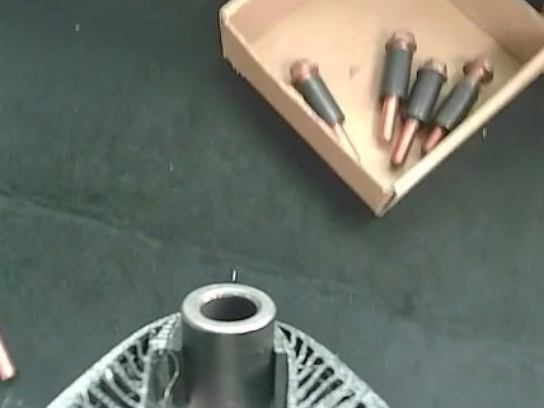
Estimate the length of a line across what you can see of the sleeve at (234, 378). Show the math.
Physical size ≈ 2.0 cm
Edges: (181, 378), (275, 378)
Apparent size = 275 - 181 = 94 px
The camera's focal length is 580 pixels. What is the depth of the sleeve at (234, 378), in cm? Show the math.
Distance = focal length · physical size / apparent size = 580 · 2.0 / 94 = 12.3 cm
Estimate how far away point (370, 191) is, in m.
0.341
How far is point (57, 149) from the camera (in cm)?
38.7
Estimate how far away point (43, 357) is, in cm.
34.5
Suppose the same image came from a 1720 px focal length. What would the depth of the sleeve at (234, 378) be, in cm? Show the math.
Distance = focal length · physical size / apparent size = 1720 · 2.0 / 94 = 36.6 cm
